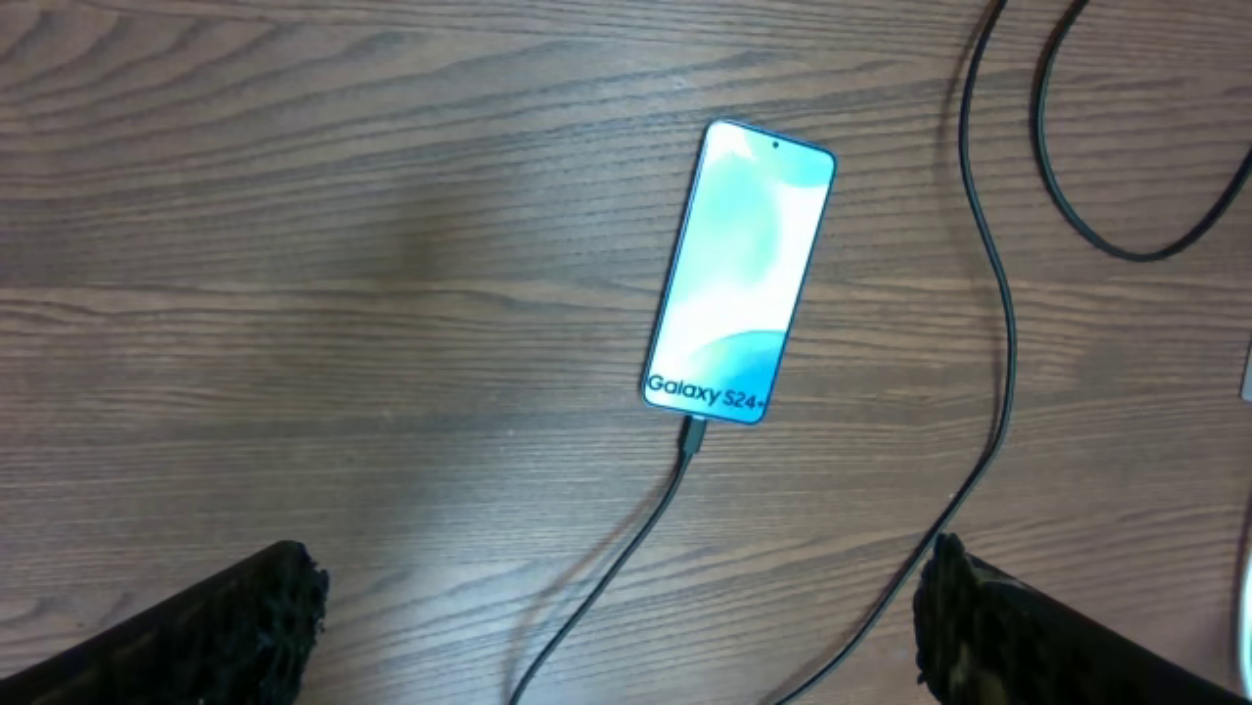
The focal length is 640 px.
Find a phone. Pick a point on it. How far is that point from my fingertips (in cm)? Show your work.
Where the fingertips would meet: pixel (621, 579), depth ≈ 9.5 cm
Phone: pixel (763, 183), depth ≈ 34.0 cm
Ahead = object depth - fingertip depth = 34.0 - 9.5 = 24.5 cm
Right of the fingertips ≈ 7.4 cm
Down from the fingertips ≈ -12.5 cm
Straight-line distance = √(ahead² + right² + down²) = √(24.5² + 7.4² + (-12.5)²) = 28.5 cm
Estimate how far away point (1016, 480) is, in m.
0.423
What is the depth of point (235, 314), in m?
0.317
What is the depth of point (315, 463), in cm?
34.0
